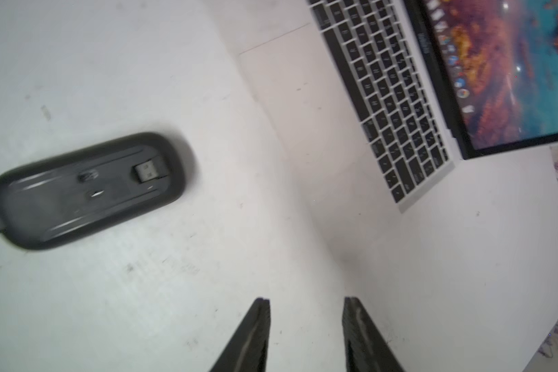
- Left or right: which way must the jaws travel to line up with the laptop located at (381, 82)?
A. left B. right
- B.
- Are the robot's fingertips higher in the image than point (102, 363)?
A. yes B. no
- A.
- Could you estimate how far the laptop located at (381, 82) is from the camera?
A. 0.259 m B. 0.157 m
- A.
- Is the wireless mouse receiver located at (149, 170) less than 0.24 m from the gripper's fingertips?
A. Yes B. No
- A.
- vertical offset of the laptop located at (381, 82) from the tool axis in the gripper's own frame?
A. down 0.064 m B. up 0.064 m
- B.
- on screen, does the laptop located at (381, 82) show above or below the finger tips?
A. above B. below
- A.
